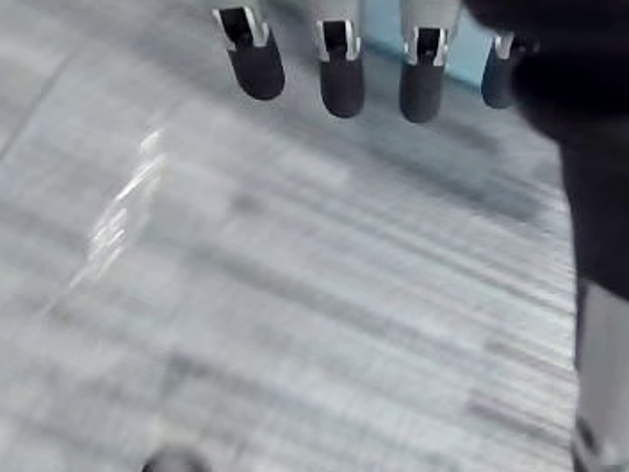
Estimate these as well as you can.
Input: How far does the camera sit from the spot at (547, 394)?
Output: 0.583 m
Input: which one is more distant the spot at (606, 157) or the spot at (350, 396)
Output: the spot at (350, 396)
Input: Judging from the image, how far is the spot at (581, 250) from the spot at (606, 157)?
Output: 0.024 m
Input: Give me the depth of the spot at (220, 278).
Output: 0.620 m
